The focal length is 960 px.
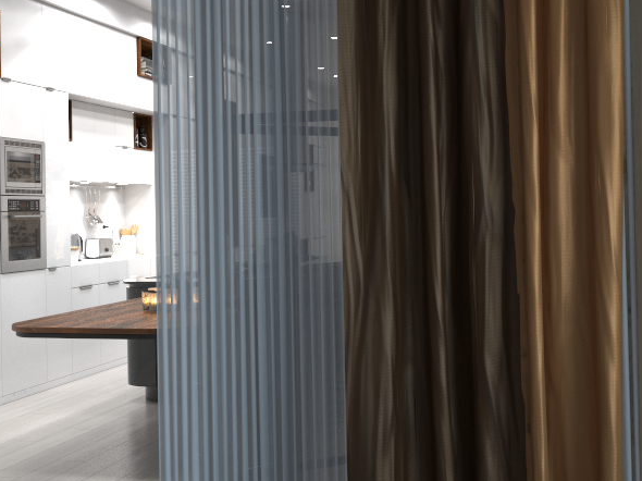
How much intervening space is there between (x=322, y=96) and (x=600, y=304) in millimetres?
810

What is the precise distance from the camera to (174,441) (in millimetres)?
2465

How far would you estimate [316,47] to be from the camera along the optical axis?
2.34 metres

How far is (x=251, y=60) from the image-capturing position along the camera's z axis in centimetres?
240

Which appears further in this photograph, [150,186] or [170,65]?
[150,186]

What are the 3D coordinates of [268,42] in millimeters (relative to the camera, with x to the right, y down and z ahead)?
(-131, -491, 2376)

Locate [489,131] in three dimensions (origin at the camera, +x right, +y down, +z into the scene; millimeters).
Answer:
(380, -247, 2170)

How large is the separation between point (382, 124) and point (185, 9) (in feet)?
2.14

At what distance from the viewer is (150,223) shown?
9985 mm

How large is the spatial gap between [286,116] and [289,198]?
0.66ft

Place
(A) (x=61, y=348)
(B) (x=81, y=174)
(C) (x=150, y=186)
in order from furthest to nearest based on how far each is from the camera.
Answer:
(C) (x=150, y=186) > (B) (x=81, y=174) > (A) (x=61, y=348)

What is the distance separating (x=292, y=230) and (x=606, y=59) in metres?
0.83

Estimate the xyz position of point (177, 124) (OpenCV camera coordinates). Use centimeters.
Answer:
(-36, -29, 244)

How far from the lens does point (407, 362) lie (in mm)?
2210

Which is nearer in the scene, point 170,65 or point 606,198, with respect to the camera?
point 606,198

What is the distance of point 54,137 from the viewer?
7.77 meters

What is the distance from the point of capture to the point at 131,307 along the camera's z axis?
5.94 meters

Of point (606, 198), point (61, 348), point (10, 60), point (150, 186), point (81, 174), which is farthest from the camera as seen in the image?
point (150, 186)

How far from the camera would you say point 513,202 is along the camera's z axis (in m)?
2.18

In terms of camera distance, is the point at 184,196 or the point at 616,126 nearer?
the point at 616,126

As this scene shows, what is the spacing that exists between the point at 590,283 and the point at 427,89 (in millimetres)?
557

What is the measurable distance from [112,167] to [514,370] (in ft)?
24.4

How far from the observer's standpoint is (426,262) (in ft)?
7.20
